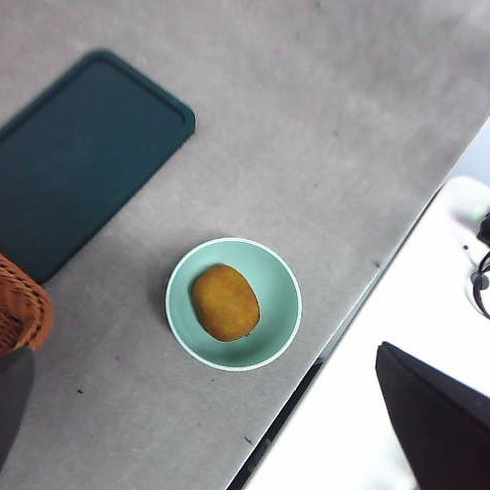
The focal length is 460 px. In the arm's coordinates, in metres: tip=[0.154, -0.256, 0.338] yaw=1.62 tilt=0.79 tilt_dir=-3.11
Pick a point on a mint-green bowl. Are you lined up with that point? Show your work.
Mint-green bowl: at (273, 281)
Where the gripper would land, going straight down: (202, 428)
Offset right in the picture ≈ 0.066 m
Offset up in the picture ≈ 0.127 m
Picture right, in the arm's axes = (cos(yaw), sin(yaw)) = (cos(1.62), sin(1.62)) = (-0.049, 0.999)
Picture up, in the arm's axes = (-sin(yaw), cos(yaw)) = (-0.999, -0.049)
Move = offset right × picture right + offset up × picture up = 0.066 × (-0.049, 0.999) + 0.127 × (-0.999, -0.049) = (-0.130, 0.060) m
Target = tip + move = (0.154, -0.256) + (-0.130, 0.060) = (0.024, -0.196) m
Length of the move = √((-0.130)² + 0.060²) = 0.143 m
Lined up (within 0.02 m)? 0.143 ≥ 0.02, so no
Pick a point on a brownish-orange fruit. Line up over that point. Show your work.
Brownish-orange fruit: at (225, 300)
Where the gripper would land, going straight down: (202, 428)
Offset right in the picture ≈ 0.019 m
Offset up in the picture ≈ 0.104 m
Picture right, in the arm's axes = (cos(yaw), sin(yaw)) = (cos(1.62), sin(1.62)) = (-0.049, 0.999)
Picture up, in the arm's axes = (-sin(yaw), cos(yaw)) = (-0.999, -0.049)
Move = offset right × picture right + offset up × picture up = 0.019 × (-0.049, 0.999) + 0.104 × (-0.999, -0.049) = (-0.105, 0.014) m
Target = tip + move = (0.154, -0.256) + (-0.105, 0.014) = (0.049, -0.242) m
Length of the move = √((-0.105)² + 0.014²) = 0.106 m
Lined up before the move (within 0.02 m)? 0.106 ≥ 0.02, so no
